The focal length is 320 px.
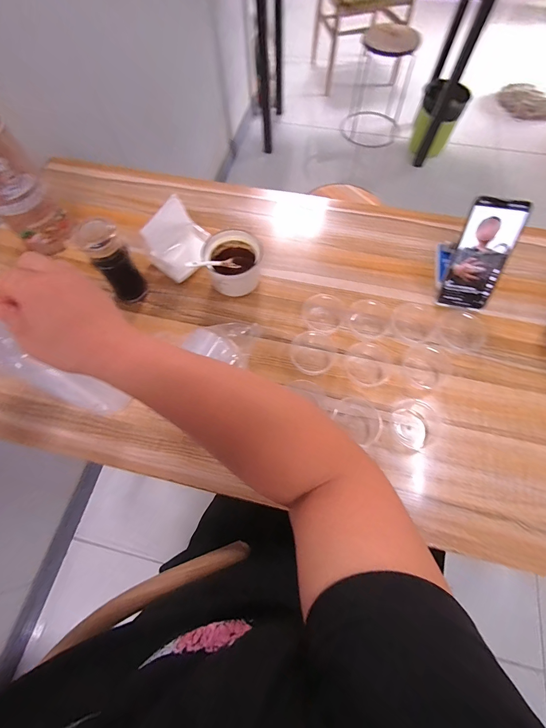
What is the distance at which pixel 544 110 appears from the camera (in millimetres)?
1931

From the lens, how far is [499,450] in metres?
0.442

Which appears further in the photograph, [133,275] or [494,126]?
[494,126]

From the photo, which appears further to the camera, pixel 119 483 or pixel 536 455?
pixel 119 483

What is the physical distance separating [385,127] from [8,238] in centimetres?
197.6

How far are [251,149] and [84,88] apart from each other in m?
1.072

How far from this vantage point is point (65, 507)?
0.971 metres

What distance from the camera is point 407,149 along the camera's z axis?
179.7cm

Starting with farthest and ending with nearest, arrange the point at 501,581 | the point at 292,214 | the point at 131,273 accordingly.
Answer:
1. the point at 501,581
2. the point at 292,214
3. the point at 131,273

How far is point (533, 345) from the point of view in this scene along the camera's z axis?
51.3 cm

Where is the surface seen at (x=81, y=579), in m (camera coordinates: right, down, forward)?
(-0.599, 0.673, 0.987)

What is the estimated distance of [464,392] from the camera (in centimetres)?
47.7

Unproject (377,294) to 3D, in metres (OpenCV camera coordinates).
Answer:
(0.183, -0.122, 0.553)

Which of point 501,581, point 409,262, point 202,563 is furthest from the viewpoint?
point 501,581

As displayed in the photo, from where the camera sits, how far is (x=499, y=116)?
1.975 meters

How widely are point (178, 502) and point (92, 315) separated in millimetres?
950

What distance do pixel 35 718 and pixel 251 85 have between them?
241.6cm

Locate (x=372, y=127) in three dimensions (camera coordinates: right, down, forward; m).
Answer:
(0.564, -1.349, 1.796)

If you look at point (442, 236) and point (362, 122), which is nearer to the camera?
point (442, 236)

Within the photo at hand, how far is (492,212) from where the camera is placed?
0.460 m

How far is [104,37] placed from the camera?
3.006ft

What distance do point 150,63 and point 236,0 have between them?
68.6 centimetres

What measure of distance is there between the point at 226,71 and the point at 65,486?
1.798 meters
